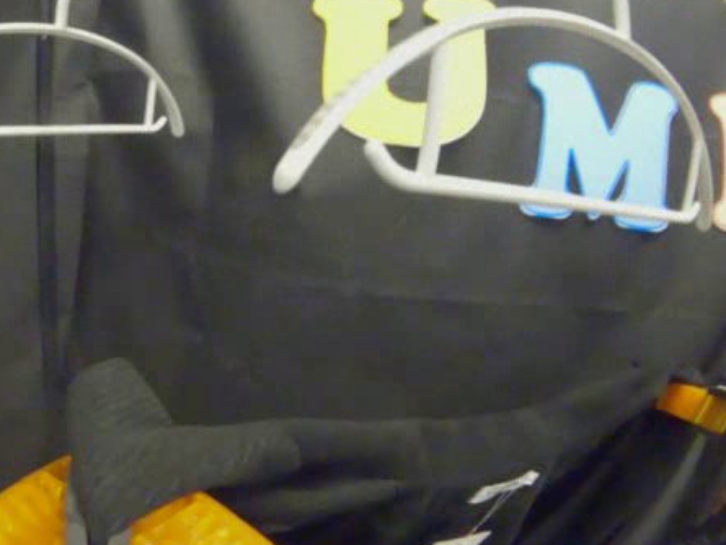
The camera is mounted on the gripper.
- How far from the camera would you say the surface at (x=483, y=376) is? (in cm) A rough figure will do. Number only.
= 87
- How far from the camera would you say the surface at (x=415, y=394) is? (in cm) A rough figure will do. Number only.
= 89
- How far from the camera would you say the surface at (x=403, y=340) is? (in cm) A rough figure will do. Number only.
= 89
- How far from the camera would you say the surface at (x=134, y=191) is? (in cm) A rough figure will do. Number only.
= 95
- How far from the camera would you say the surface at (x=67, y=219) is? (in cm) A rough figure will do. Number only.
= 93
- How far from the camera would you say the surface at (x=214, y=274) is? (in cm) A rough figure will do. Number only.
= 94
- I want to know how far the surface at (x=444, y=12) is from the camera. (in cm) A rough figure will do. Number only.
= 94
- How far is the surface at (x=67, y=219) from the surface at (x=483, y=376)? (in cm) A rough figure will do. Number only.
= 88
